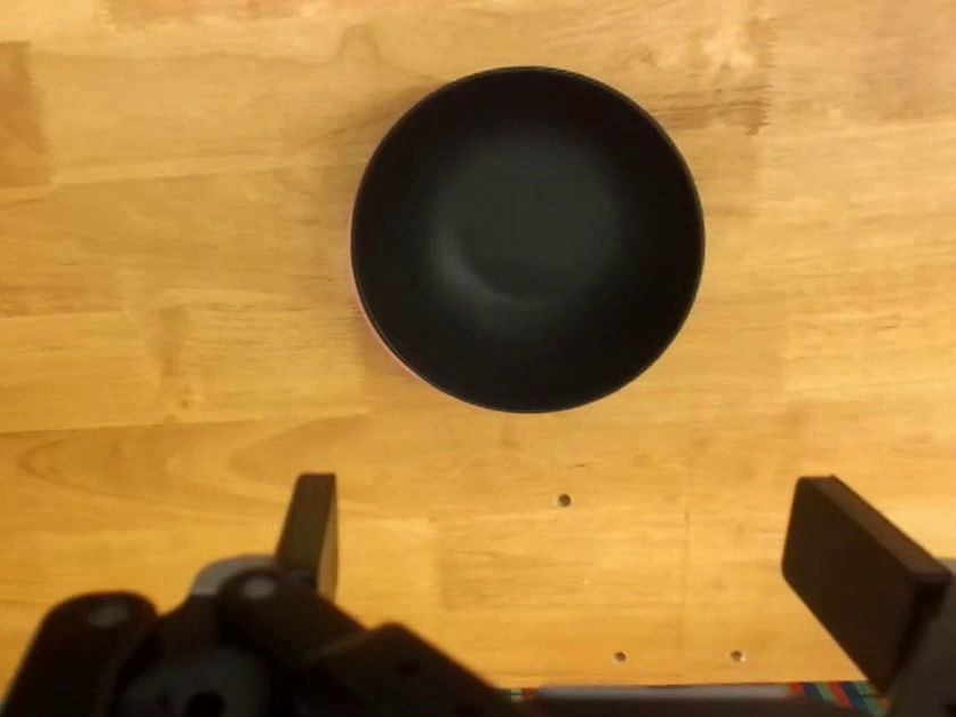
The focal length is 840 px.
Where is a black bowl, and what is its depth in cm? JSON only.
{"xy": [526, 239], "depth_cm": 47.8}
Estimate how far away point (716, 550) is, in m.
0.561
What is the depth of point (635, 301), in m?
0.455
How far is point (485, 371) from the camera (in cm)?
46.6
